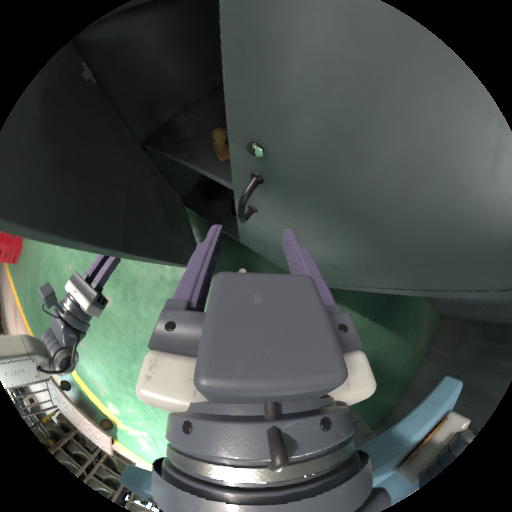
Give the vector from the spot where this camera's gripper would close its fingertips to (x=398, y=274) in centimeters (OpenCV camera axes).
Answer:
(21.7, 4.9, 2.7)

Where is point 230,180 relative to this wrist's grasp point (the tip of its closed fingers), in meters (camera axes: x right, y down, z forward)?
(-0.053, -0.144, 0.180)

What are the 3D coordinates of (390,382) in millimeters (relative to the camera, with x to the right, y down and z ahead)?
(1050, 988, 778)

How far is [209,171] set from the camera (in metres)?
0.347

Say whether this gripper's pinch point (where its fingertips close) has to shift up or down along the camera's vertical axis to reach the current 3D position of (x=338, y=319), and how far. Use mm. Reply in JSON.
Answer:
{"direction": "down", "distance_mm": 48}

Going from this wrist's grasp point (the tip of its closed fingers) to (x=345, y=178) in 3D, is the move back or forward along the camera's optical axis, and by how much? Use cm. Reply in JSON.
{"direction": "back", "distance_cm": 4.1}

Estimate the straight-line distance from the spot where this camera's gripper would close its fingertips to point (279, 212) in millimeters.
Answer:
124

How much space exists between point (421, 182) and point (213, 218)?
2.511 feet

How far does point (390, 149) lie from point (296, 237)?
0.107 metres

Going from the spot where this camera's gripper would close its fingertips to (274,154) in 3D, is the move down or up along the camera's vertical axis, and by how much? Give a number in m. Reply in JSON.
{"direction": "up", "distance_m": 0.081}

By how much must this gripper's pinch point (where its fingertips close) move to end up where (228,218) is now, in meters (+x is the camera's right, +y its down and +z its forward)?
(-0.123, -0.150, 0.598)

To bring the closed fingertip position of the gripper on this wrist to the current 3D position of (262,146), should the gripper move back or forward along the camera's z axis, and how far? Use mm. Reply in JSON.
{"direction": "back", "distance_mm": 18}

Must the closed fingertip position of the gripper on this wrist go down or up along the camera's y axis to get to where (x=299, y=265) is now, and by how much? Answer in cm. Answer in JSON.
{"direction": "down", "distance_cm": 2.8}

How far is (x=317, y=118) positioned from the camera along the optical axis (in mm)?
88

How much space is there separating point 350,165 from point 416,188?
57mm

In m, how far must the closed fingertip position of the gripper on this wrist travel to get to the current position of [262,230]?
0.256

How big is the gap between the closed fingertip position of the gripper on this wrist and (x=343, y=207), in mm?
103

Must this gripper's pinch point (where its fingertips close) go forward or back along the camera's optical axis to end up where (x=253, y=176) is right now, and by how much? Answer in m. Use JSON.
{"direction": "forward", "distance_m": 0.038}

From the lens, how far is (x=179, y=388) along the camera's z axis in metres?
0.036

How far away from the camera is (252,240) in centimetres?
59.3
